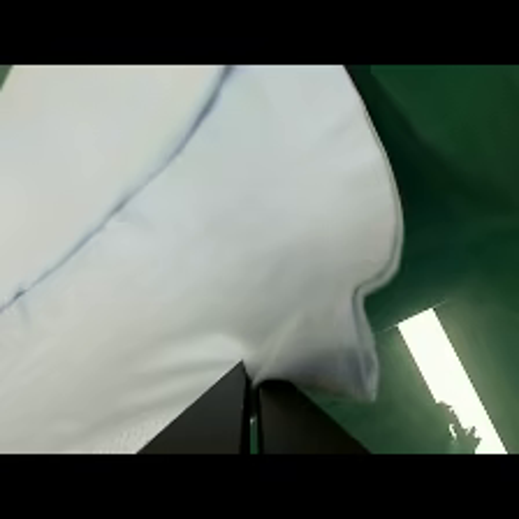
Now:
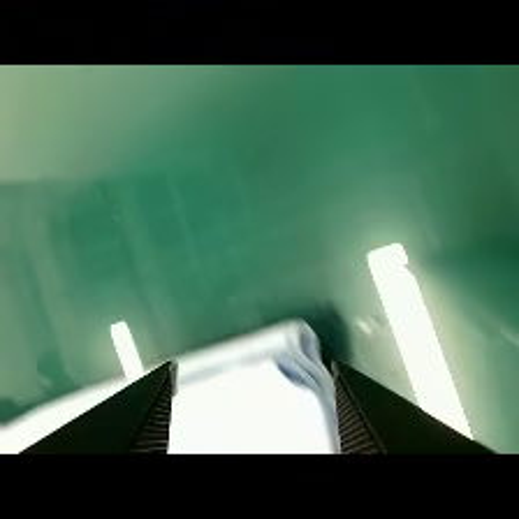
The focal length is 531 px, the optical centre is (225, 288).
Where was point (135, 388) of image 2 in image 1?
on the gripper
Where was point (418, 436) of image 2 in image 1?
on the gripper
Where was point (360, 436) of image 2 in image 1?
on the gripper
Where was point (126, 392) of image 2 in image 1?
on the gripper
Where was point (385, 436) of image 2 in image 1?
on the gripper
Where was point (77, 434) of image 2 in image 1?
on the gripper
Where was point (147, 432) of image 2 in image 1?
on the gripper
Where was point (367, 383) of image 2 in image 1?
on the gripper
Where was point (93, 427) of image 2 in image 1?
on the gripper
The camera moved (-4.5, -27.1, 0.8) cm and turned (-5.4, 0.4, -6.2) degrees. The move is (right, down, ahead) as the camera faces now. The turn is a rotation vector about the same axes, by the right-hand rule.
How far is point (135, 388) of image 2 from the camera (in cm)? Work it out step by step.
Same point in image 1: it moves with the camera, so can't triangulate
Depth by eye ≈ 14.5 cm
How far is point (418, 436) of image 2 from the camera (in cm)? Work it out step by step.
Same point in image 1: it moves with the camera, so can't triangulate
Depth by eye ≈ 11.1 cm
